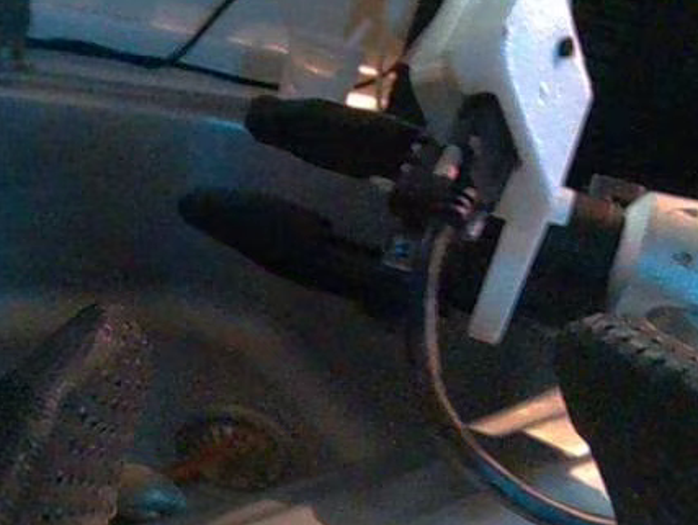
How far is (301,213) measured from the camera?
8.58 inches

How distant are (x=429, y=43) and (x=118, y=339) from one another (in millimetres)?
132

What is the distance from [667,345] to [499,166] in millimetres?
97

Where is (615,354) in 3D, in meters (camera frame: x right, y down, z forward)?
(0.036, 0.012, 0.091)

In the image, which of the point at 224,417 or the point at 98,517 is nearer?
the point at 98,517

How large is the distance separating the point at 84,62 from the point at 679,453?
522 millimetres

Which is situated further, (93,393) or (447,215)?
(447,215)

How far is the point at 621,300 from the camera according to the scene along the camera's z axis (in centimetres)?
20.9

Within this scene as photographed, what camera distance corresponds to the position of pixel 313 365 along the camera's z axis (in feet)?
1.732

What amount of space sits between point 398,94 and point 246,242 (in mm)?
391

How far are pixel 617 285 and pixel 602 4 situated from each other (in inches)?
12.28

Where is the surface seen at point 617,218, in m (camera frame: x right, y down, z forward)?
(0.084, -0.014, 0.216)

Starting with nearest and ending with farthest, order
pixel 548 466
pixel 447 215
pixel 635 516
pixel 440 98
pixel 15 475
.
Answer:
pixel 15 475 → pixel 635 516 → pixel 447 215 → pixel 440 98 → pixel 548 466

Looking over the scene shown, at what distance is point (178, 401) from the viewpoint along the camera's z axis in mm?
484

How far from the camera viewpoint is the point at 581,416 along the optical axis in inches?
3.82

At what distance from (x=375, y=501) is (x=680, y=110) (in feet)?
1.144

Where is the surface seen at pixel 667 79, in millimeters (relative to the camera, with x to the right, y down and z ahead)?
(197, -113, 430)

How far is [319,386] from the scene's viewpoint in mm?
520

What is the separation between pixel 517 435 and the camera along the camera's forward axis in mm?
240

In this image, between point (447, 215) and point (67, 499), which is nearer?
point (67, 499)

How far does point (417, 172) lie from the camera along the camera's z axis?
17.2 centimetres

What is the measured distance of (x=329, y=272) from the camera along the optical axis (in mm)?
213

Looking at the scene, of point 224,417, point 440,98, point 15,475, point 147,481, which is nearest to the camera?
point 15,475
